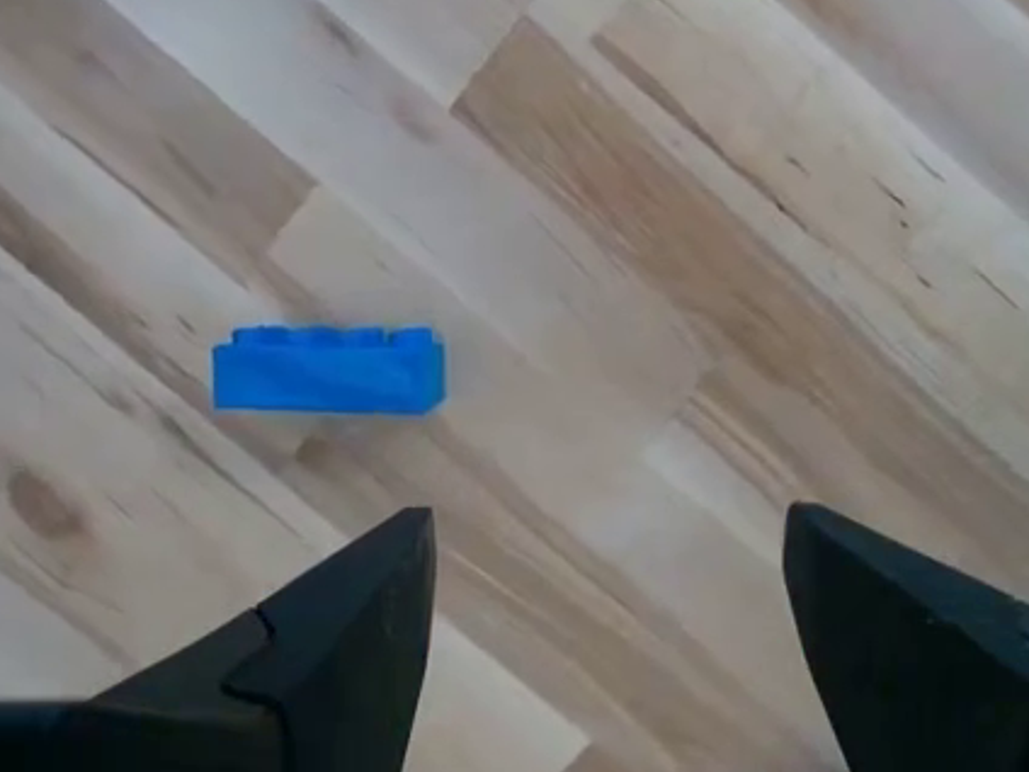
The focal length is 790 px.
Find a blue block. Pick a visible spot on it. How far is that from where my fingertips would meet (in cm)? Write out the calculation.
Where the fingertips would meet: pixel (620, 534), depth ~ 10.9 cm
Blue block: pixel (326, 372), depth ~ 23.7 cm
Ahead = object depth - fingertip depth = 23.7 - 10.9 = 12.8 cm
Right of the fingertips ~ -7.6 cm
Down from the fingertips ~ -2.7 cm
Straight-line distance = sqrt(ahead**2 + right**2 + down**2) = sqrt(12.8**2 + (-7.6)**2 + (-2.7)**2) = 15.1 cm
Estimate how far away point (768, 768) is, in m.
0.277
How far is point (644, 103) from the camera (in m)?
0.250
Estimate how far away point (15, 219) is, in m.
0.267
